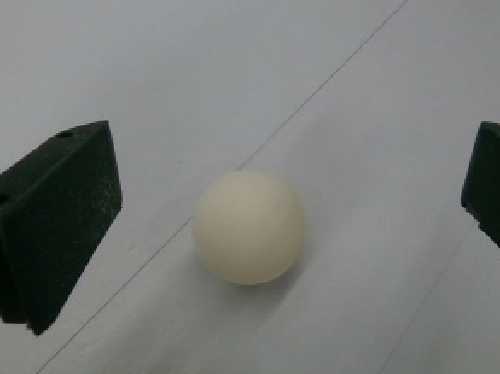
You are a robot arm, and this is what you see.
To grasp the white ball at x=248, y=222, the gripper must open about 3.7 cm.
Measured from the camera, the white ball at x=248, y=222 is 11.7 cm away.
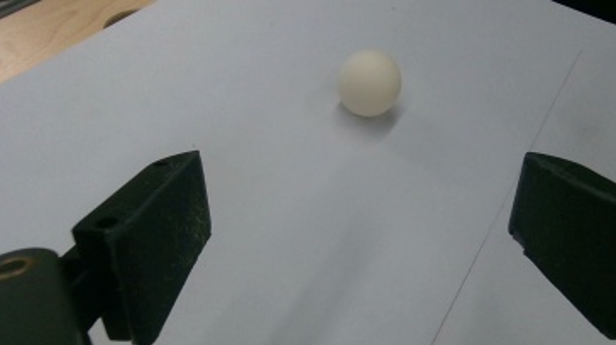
Measured from the camera, the white ball at x=369, y=76 is 21.2 cm away.
